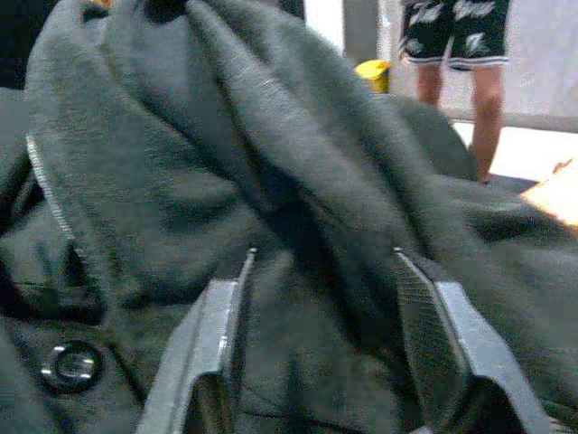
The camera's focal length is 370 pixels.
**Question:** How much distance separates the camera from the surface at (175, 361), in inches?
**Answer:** 2.7 in

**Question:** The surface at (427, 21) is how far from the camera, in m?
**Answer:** 0.990 m

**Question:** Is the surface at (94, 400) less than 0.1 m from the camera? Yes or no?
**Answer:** no

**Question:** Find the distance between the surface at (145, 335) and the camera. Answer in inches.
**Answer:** 5.8 in

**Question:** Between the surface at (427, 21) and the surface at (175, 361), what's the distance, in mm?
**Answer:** 1144 mm

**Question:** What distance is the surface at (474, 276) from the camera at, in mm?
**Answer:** 122 mm

